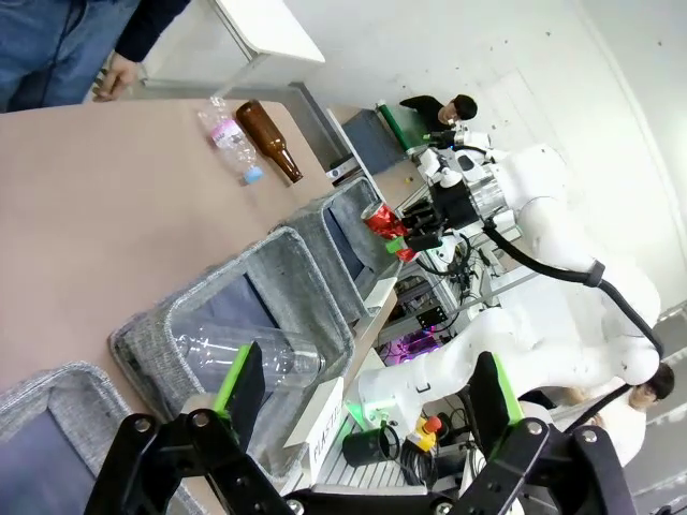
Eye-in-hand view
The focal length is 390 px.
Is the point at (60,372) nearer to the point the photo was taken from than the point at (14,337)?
Yep.

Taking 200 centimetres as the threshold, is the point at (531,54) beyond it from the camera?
Yep.

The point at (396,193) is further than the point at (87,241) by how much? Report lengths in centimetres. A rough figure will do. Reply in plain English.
The point at (396,193) is 159 centimetres farther back.

